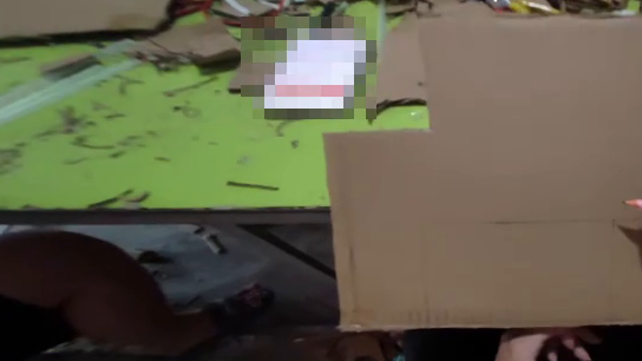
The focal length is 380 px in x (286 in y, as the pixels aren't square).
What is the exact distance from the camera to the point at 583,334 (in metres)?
0.251

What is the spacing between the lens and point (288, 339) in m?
1.170

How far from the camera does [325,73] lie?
0.474 m

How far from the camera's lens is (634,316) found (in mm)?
202

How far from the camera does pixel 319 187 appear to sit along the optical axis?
1.096ft

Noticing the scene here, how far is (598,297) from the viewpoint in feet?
0.705

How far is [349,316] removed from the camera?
0.305m

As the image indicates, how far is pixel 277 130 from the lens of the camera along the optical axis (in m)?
0.414

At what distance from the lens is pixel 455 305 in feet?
0.876
